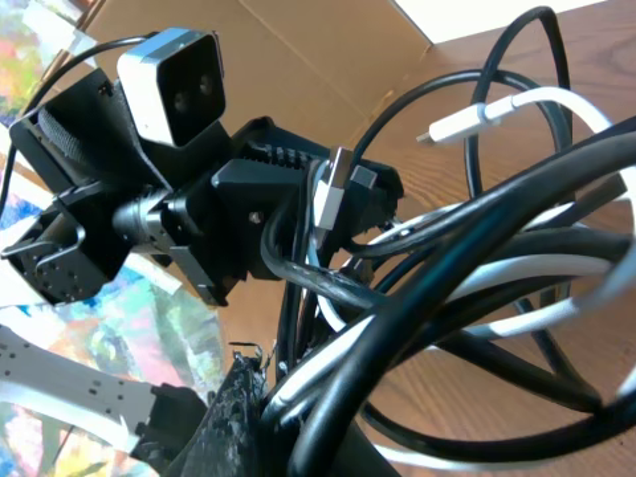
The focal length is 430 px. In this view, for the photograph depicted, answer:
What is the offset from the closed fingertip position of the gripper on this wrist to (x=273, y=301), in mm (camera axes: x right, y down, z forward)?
(-76, 85, 720)

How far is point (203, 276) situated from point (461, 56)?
2.611 ft

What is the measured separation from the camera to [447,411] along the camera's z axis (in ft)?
1.309

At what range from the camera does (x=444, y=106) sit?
76.5 centimetres

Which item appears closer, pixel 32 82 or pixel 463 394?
pixel 463 394

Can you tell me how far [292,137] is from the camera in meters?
0.220

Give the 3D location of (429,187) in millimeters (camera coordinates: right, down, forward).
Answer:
(160, -74, 645)

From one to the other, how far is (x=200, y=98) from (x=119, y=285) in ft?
3.007

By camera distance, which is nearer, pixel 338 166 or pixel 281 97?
pixel 338 166

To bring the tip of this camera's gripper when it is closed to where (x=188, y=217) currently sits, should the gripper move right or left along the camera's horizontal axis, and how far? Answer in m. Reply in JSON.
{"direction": "left", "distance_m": 0.049}

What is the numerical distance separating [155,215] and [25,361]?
1.142 feet

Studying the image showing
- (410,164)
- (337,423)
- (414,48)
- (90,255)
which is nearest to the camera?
(337,423)

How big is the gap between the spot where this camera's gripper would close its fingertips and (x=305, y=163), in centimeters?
12.8

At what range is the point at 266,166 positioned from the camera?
0.658 ft

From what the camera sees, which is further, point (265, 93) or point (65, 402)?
point (265, 93)

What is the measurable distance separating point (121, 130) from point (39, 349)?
0.326 meters

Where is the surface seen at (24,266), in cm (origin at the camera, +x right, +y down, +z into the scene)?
(-20.9, 2.0, 28.5)

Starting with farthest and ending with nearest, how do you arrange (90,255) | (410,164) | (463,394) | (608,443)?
(410,164) > (463,394) > (608,443) > (90,255)

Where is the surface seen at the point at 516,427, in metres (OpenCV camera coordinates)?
(0.150, 0.145, 0.346)

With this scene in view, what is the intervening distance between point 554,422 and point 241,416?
1.102 ft

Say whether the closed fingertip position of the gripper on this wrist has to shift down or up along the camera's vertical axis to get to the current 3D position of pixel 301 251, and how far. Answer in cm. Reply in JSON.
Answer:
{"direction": "up", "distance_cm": 2.9}

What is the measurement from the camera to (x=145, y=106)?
0.592 ft

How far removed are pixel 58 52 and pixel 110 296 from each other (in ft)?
1.798

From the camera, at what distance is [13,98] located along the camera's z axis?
81.2 centimetres

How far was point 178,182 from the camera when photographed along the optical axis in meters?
0.209

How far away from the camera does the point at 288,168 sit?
197mm

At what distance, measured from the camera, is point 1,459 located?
3.387 ft
